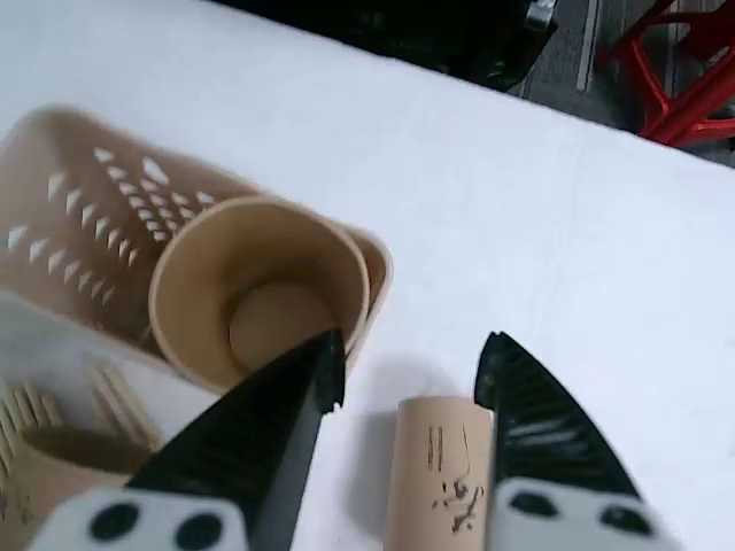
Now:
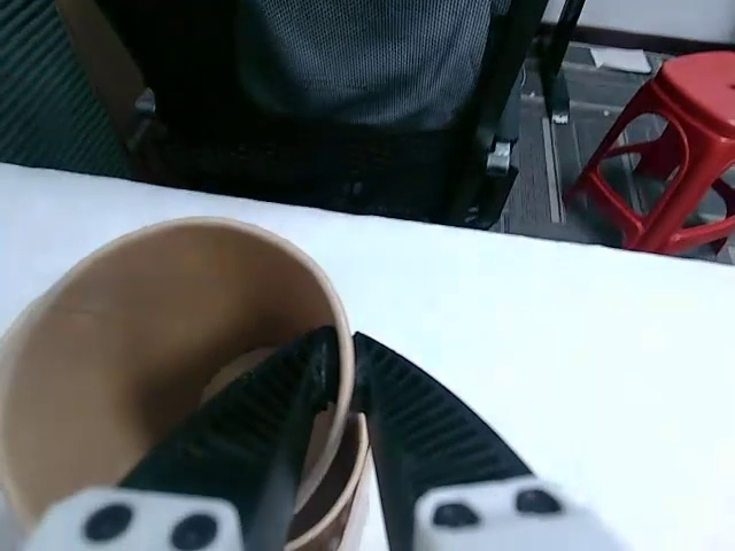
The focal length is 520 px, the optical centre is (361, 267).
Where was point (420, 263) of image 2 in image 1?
[440, 127]
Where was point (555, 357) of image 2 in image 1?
[555, 248]
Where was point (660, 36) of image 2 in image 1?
out of view
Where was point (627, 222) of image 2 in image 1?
[654, 102]
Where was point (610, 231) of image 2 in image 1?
[633, 110]
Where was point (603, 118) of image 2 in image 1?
out of view
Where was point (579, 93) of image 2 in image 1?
out of view
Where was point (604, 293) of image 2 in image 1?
[622, 190]
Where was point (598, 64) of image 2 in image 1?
out of view
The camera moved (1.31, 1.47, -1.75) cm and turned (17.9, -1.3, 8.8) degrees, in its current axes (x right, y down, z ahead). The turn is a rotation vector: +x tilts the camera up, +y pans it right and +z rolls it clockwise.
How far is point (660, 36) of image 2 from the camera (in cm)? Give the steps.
Match in image 1: out of view, so can't triangulate
Depth by eye ≈ 179.3 cm
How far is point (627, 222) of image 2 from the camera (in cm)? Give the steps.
Match in image 1: (654, 102)
Lens distortion: small
With the camera's turn undone = (654, 102) rotated by (-17.9, 1.3, -8.8) degrees = (636, 227)
Parallax in x = 636 - 627 = 9 px, too small to triangulate
Depth by eye ≈ 122.6 cm
